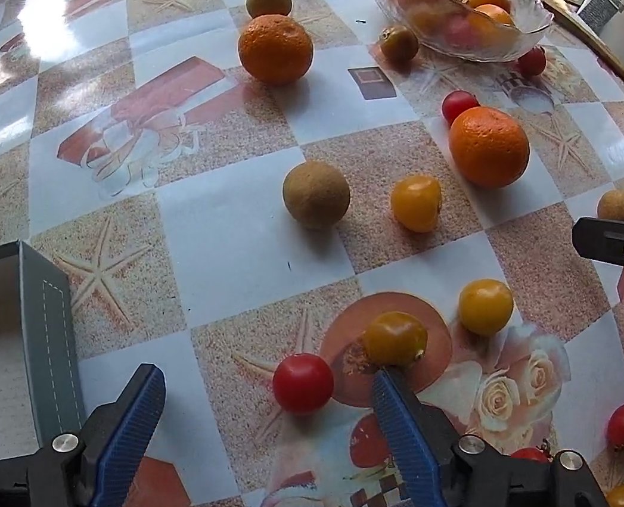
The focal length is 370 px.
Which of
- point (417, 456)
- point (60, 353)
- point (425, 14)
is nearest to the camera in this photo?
point (417, 456)

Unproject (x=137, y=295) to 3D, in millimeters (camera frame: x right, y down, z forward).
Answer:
(-66, 16, 129)

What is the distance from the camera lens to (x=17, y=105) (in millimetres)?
160

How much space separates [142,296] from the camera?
0.129m

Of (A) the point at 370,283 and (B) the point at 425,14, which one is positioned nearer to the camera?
(A) the point at 370,283

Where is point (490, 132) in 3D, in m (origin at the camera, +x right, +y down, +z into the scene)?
(0.076, -0.051, 0.136)

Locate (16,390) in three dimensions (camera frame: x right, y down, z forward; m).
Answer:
(-0.118, 0.055, 0.105)

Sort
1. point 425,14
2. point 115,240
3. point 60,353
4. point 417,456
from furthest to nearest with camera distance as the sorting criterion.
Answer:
point 425,14
point 115,240
point 60,353
point 417,456

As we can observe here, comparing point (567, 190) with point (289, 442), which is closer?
point (289, 442)

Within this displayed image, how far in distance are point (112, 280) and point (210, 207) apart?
0.050m

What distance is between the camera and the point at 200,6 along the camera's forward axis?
0.651ft

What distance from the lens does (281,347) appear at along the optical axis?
0.128 m

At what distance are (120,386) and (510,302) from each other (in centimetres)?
14.9

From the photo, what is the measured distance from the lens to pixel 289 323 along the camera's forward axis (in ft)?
0.429

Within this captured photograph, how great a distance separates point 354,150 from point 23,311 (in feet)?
0.479

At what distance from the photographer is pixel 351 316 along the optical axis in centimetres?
13.4

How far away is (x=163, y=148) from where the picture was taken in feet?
0.505

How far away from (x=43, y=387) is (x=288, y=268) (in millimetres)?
97

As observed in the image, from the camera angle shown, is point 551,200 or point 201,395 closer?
point 201,395

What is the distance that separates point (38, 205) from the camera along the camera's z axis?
0.138 metres

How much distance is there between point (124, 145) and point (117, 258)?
0.058 metres

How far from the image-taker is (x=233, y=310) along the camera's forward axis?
0.429ft

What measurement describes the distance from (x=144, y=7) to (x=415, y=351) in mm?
269
